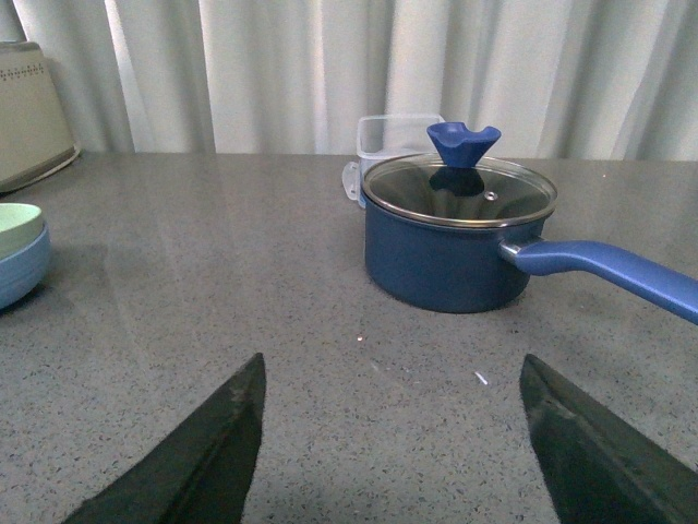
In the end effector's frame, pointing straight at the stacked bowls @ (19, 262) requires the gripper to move down.
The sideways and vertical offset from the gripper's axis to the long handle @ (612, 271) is 0.151 m right and 0.063 m down.
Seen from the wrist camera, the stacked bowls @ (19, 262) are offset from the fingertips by 0.279 m left.
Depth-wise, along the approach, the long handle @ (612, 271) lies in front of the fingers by 0.150 m.
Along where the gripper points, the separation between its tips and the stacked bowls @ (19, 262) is 0.230 m.
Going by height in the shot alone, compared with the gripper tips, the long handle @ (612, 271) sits higher.
